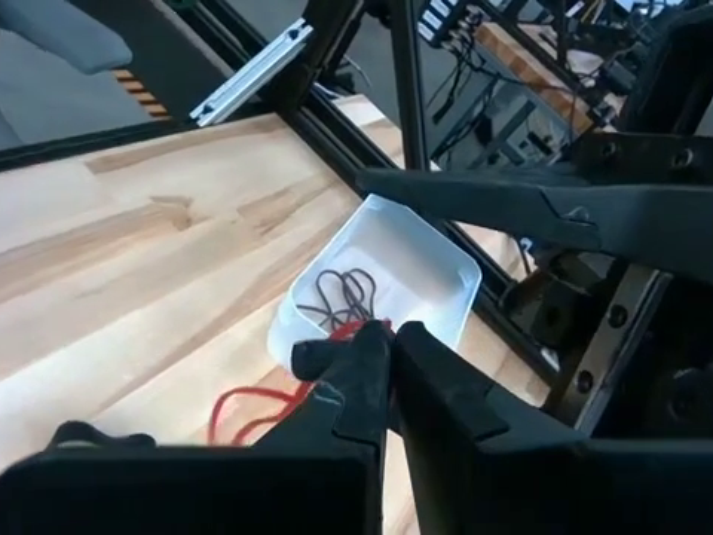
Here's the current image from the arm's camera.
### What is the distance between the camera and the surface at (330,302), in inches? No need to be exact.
It's 17 in away.

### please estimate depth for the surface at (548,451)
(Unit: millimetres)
Maybe 45 mm.

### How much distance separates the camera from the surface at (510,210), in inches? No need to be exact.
The depth is 4 in.

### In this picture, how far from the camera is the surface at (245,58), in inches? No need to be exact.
Close to 22 in.

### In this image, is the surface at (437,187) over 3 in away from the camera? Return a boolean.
true

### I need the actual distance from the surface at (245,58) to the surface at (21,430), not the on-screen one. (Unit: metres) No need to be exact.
roughly 0.46 m

